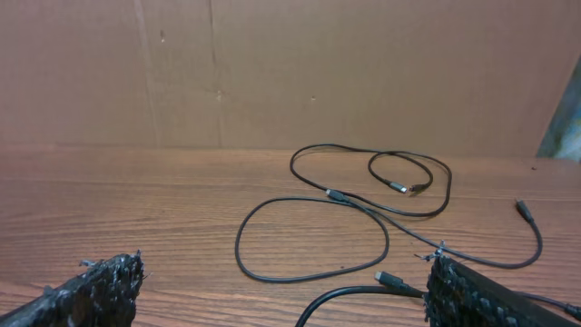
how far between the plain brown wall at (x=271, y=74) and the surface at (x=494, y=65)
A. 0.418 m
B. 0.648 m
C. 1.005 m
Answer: A.
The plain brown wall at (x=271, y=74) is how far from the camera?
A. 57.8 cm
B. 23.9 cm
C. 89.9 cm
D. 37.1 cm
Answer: A.
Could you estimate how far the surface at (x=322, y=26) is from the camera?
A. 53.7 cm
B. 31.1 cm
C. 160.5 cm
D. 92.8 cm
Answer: A.
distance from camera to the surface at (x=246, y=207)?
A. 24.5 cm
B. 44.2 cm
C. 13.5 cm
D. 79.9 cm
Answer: B.
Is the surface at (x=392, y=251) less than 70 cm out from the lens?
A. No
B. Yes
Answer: B.
